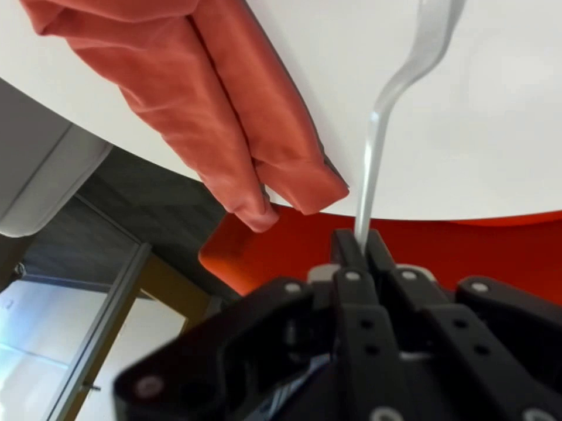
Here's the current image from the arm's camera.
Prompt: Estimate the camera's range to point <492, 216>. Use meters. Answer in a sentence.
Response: Looking through the camera, point <492, 216> is about 0.432 meters away.

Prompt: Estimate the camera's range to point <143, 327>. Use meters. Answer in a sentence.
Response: Looking through the camera, point <143, 327> is about 3.871 meters away.

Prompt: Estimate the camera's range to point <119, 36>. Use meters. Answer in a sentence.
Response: Looking through the camera, point <119, 36> is about 0.289 meters away.

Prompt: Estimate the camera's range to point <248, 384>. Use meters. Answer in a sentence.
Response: Looking through the camera, point <248, 384> is about 0.105 meters away.

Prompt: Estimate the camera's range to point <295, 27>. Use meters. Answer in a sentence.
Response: Looking through the camera, point <295, 27> is about 0.316 meters away.

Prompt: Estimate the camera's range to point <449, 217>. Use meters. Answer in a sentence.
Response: Looking through the camera, point <449, 217> is about 0.454 meters away.

